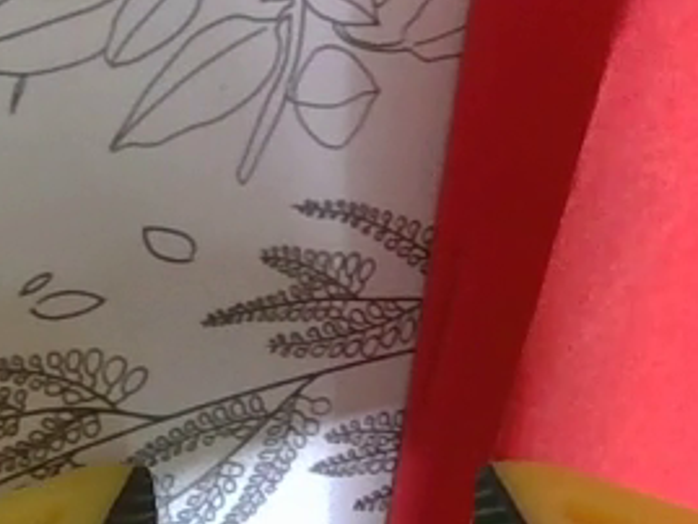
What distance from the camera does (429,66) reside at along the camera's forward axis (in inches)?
3.90

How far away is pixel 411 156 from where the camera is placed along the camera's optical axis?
0.102 metres

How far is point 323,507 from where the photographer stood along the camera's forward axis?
110 millimetres

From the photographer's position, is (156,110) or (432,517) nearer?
(156,110)

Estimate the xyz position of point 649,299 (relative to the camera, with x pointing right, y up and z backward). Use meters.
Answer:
(0.035, -0.004, -0.120)

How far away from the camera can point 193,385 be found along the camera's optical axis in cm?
9.7

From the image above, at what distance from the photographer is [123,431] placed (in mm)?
95

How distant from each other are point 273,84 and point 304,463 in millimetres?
40

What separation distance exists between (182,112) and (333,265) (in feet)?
0.075

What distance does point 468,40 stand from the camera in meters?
0.100

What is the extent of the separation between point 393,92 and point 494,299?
2.6 centimetres

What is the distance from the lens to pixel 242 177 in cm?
9.3

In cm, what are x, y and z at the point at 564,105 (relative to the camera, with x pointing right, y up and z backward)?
(2.2, 1.6, -10.4)

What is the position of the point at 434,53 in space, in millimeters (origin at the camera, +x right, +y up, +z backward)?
(8, 21, -99)

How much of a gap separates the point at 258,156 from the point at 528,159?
3.0 cm

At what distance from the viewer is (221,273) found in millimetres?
95

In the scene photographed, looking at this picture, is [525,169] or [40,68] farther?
[525,169]

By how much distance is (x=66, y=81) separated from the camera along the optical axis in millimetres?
81

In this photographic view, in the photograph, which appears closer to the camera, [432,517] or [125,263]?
[125,263]

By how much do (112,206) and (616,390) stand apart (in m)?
0.066

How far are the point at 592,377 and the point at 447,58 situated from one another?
0.043 metres
